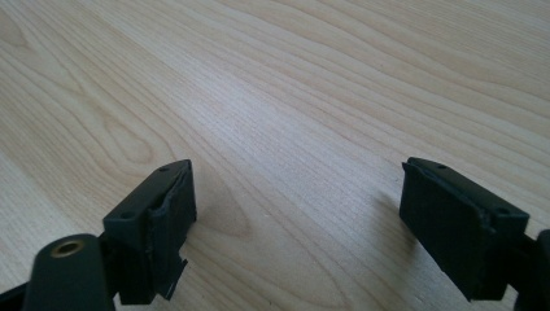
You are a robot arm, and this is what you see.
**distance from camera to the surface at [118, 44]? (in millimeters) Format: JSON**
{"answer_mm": 148}

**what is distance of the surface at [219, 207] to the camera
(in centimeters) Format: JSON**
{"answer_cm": 10.4}

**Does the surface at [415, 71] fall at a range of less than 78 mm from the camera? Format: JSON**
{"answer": false}

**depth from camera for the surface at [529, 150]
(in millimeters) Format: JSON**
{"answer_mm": 116}

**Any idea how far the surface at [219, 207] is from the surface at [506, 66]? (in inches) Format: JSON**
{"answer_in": 6.1}

